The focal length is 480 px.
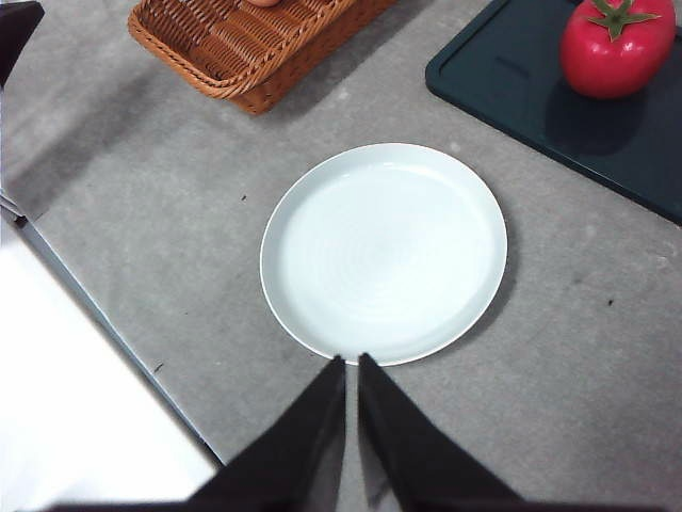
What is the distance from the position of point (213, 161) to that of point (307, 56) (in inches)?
5.19

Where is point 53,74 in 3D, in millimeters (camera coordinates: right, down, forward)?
(-350, -214, 570)

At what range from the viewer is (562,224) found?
13.87 inches

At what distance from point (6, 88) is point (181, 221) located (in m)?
0.350

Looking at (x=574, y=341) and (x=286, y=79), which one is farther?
(x=286, y=79)

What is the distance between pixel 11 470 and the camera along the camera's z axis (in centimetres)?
35.9

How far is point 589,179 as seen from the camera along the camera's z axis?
0.363m

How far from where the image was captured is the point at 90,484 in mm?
342

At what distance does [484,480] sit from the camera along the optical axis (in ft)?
0.231

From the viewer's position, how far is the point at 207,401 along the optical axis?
350 millimetres

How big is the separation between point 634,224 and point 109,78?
0.542 metres

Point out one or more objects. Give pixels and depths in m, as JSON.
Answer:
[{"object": "wicker basket", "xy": [250, 38], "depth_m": 0.507}, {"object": "white plate", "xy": [385, 252], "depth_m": 0.369}]

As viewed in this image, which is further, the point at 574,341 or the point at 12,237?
the point at 12,237

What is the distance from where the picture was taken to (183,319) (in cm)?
38.5

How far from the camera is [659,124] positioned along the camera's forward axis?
0.366 metres

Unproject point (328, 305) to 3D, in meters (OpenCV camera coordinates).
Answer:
(-0.016, 0.038, 0.359)

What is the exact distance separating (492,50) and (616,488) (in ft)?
1.168

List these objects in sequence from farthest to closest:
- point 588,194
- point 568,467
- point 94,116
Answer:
1. point 94,116
2. point 588,194
3. point 568,467
